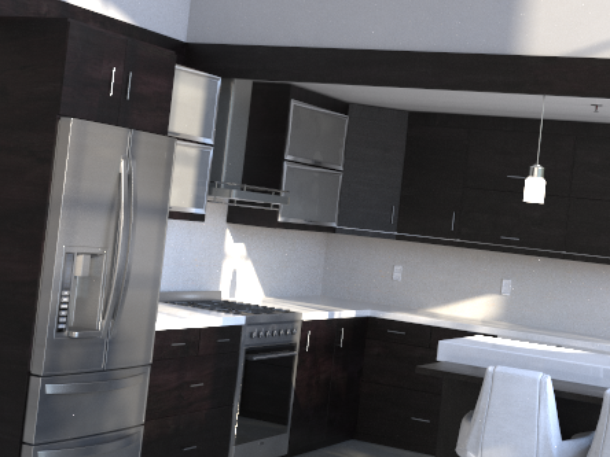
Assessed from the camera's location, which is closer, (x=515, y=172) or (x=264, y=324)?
(x=264, y=324)

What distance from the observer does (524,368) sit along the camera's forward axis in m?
5.56

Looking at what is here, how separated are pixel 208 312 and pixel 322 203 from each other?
1.78 meters

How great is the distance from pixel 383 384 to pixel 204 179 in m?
2.28

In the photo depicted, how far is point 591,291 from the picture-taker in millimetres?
8334

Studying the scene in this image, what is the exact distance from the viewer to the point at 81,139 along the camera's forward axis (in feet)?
16.8

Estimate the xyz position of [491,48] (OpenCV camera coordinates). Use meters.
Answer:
(0.95, -0.92, 6.27)

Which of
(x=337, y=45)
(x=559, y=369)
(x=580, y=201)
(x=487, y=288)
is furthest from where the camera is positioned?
(x=487, y=288)

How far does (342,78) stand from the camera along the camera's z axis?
21.6 feet

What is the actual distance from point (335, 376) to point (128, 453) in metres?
2.41

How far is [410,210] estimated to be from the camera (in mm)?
8546

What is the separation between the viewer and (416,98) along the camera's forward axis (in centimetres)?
771

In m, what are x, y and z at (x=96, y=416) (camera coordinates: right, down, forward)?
(-0.93, 0.84, 5.43)

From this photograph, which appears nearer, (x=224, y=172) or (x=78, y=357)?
(x=78, y=357)

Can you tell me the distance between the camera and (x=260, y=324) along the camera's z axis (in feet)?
22.5

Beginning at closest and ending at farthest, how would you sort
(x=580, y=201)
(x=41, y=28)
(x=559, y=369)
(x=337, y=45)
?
(x=41, y=28)
(x=559, y=369)
(x=337, y=45)
(x=580, y=201)

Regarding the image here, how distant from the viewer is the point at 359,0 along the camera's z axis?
21.6 ft

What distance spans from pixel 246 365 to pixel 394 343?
1.73 meters

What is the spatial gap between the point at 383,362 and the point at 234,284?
3.79ft

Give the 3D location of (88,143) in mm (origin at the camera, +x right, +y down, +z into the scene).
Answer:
(-925, -364, 5155)

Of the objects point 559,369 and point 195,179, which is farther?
point 195,179

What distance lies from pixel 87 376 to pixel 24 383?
0.34 meters

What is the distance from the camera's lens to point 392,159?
8543 millimetres
